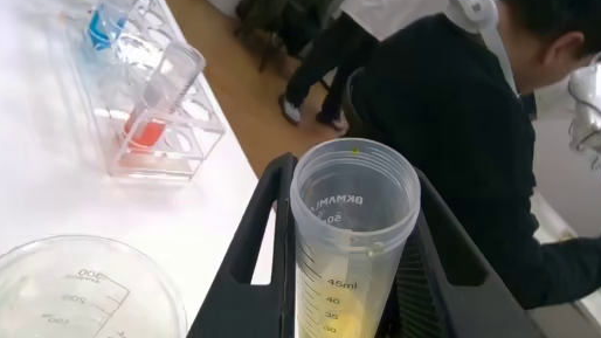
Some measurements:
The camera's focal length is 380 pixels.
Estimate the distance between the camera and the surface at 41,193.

27.9 centimeters.

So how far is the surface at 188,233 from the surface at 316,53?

202.6 centimeters.

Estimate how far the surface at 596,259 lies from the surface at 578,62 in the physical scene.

34.5 centimeters.

